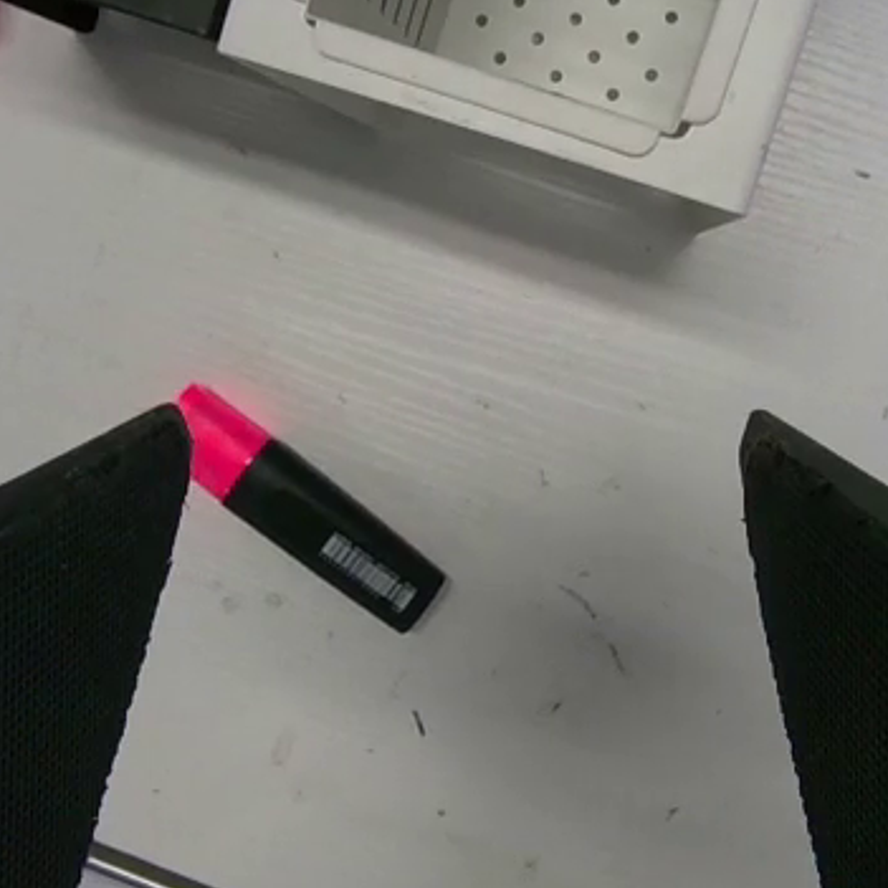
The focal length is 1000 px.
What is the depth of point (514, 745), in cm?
32.8
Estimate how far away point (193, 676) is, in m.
0.34
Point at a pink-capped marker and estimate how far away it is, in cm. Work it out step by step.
Location: (241, 466)
Endpoints: (275, 542), (323, 477)
Size in the image = √((323 − 275)² + (542 − 477)²) = 81 px
Actual size ≈ 2.6 cm
Distance from the camera = focal length × actual size / size in the image = 1000 × 2.6 / 81 = 32.1 cm
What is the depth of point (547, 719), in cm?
32.6
